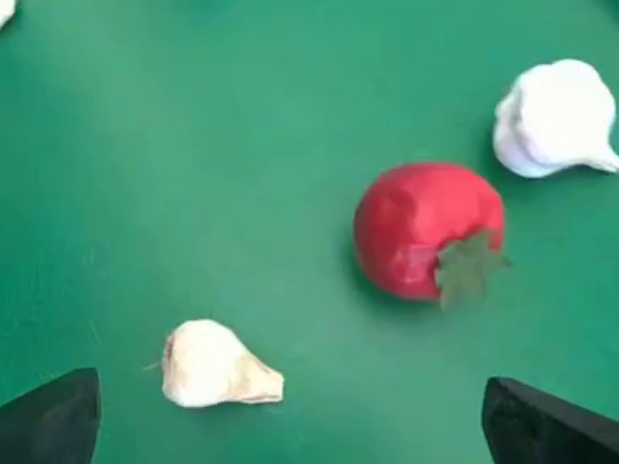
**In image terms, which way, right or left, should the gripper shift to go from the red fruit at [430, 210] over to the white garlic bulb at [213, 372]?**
left

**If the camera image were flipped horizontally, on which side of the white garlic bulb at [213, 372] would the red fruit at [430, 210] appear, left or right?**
left

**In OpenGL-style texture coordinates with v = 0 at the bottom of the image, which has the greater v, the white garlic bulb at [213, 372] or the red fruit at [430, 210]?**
the red fruit

